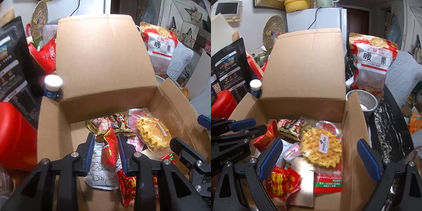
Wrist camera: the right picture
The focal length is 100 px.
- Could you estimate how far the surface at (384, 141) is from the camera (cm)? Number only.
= 21.9
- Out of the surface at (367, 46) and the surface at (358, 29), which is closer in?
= surface at (367, 46)
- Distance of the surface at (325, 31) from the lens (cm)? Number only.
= 26.5
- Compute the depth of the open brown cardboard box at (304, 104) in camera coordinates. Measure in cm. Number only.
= 24.6
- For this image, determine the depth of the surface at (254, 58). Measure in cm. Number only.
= 46.3
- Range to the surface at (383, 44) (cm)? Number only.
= 22.6
